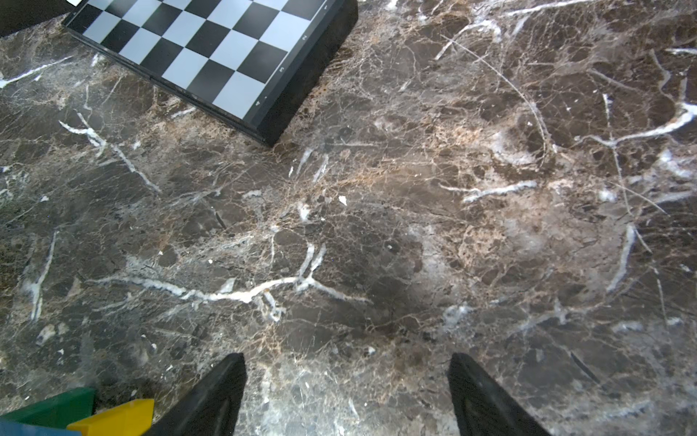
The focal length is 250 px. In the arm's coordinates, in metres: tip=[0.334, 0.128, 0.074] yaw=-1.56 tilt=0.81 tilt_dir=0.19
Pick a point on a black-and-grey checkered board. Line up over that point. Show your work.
Black-and-grey checkered board: pixel (214, 46)
Going straight down, the gripper lands at: (365, 345)
Gap right in the picture ≈ -0.120 m
Gap up in the picture ≈ 0.218 m
Picture right, in the arm's axes = (cos(yaw), sin(yaw)) = (cos(-1.56), sin(-1.56)) = (0.011, -1.000)
Picture up, in the arm's axes = (-sin(yaw), cos(yaw)) = (1.000, 0.011)
Move = gap right * picture right + gap up * picture up = -0.120 * (0.011, -1.000) + 0.218 * (1.000, 0.011) = (0.217, 0.122) m
Goal = tip + move = (0.334, 0.128) + (0.217, 0.122) = (0.551, 0.250) m
Distance to move = sqrt(0.217^2 + 0.122^2) = 0.249 m
Lined up to begin with (within 0.02 m)? 0.249 >= 0.02, so no
